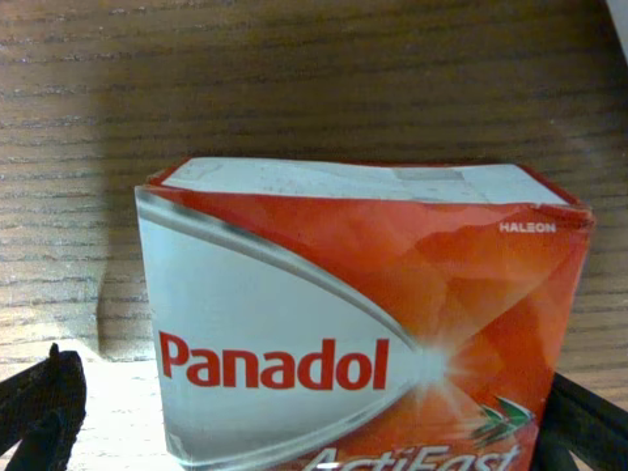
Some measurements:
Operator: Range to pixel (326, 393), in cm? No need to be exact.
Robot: 7 centimeters
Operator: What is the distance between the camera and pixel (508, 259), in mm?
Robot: 67 millimeters
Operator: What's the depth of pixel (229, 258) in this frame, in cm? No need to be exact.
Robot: 6 centimeters
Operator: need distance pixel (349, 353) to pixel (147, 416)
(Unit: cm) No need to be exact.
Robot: 7 centimeters
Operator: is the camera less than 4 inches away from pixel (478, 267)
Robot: yes
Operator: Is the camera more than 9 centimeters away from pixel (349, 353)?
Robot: no
